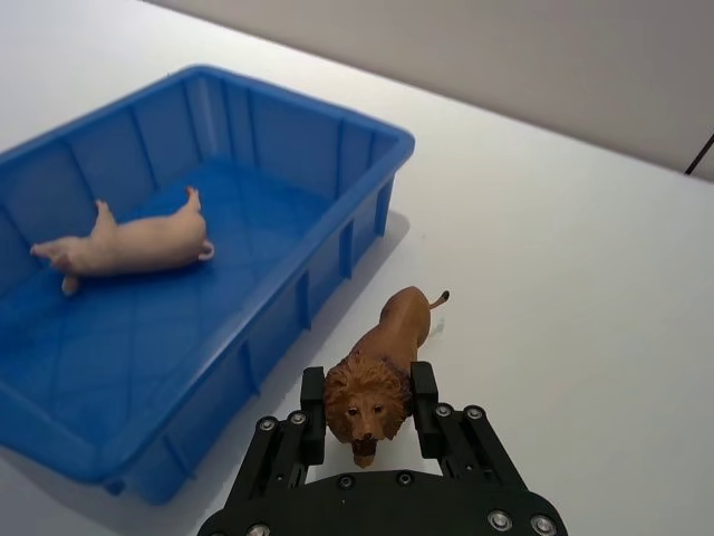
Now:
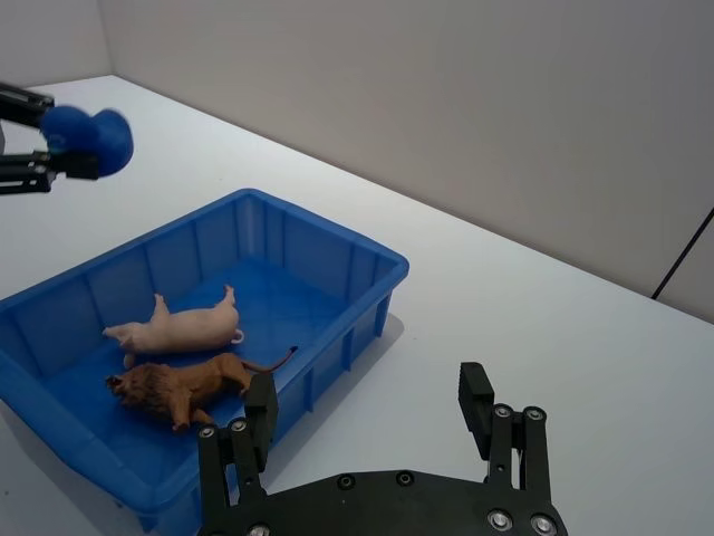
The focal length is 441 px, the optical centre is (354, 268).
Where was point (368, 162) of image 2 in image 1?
[346, 43]
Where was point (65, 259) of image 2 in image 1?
out of view
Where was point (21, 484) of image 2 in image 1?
out of view
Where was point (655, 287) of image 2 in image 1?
[689, 162]
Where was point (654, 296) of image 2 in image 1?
[688, 171]
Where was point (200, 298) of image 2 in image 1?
[156, 209]
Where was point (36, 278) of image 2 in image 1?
out of view
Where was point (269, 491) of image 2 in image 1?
hidden
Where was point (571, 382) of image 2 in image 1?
[608, 271]
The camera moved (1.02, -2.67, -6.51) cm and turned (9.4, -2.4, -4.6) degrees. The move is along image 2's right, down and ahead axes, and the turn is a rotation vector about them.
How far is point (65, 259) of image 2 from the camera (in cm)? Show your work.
Same point in image 1: out of view, so can't triangulate
Depth ≈ 41.3 cm
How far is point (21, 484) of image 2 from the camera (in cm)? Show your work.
Same point in image 1: out of view, so can't triangulate
Depth ≈ 25.5 cm
